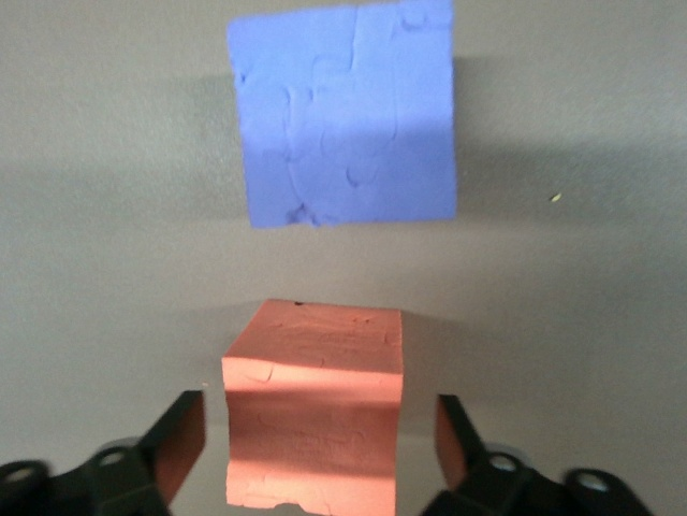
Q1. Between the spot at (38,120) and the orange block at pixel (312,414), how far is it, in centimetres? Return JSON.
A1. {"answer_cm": 17.3}

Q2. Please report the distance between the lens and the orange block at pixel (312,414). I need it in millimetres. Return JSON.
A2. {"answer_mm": 137}

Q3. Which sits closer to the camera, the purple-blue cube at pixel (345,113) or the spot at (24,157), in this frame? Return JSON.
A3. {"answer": "purple-blue cube at pixel (345,113)"}

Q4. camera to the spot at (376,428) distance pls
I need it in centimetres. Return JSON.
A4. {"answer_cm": 13.5}

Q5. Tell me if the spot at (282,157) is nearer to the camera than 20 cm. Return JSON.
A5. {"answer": true}

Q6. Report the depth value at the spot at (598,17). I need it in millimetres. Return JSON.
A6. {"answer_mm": 154}

